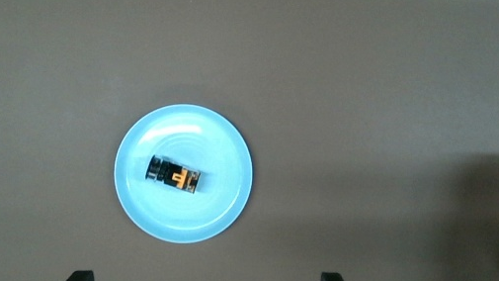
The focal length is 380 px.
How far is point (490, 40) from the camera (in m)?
0.517
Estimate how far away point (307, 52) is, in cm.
52.4
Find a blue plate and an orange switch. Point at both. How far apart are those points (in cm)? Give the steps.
Blue plate: pixel (179, 216), depth ≈ 52.7 cm
Orange switch: pixel (175, 174), depth ≈ 49.1 cm
Gap in the image plane ≈ 5.9 cm
Depth gap = 52.7 − 49.1 = 3.6 cm
Straight-line distance = √(gap in the image plane² + depth gap²) = √(5.9² + 3.6²) = 6.9 cm
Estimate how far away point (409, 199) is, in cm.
52.3
